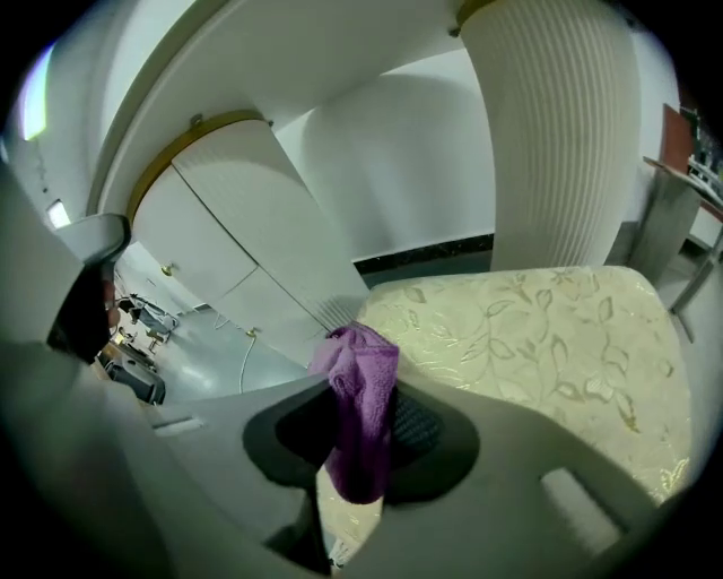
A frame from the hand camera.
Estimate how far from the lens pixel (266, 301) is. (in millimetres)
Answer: It's about 318 millimetres away.
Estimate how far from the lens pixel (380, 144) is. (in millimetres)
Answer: It's about 452 millimetres away.
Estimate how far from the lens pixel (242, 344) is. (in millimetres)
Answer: It's about 968 millimetres away.
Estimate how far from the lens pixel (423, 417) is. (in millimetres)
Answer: It's about 64 millimetres away.
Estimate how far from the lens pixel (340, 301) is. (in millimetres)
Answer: It's about 449 millimetres away.
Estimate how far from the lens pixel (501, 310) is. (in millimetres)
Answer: It's about 111 millimetres away.
